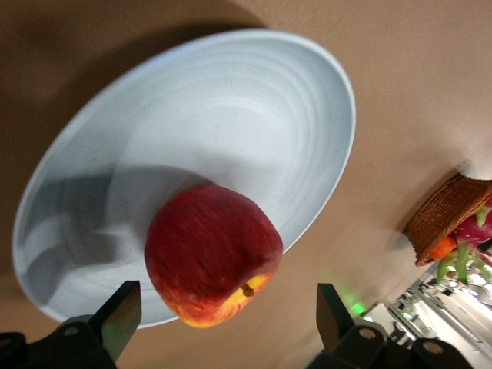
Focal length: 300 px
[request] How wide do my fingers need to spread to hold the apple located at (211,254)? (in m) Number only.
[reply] 0.067
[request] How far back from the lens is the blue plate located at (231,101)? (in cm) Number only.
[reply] 15.2
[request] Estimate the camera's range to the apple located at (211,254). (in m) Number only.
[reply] 0.136
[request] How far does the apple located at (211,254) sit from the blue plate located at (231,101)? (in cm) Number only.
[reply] 7.7
